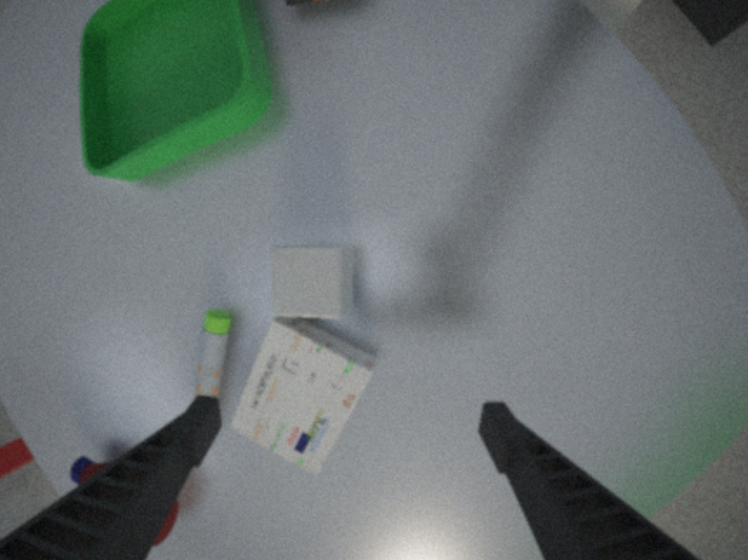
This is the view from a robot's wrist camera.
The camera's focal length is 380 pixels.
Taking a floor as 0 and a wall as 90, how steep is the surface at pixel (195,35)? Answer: 0 deg
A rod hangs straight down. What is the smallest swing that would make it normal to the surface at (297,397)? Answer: 0 deg
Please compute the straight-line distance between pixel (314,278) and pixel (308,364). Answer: 0.052 m
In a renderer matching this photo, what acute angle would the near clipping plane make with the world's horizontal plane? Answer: 9 deg
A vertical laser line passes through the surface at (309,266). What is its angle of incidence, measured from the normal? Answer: 0 deg
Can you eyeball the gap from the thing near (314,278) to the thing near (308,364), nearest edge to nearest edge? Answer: 0.006 m
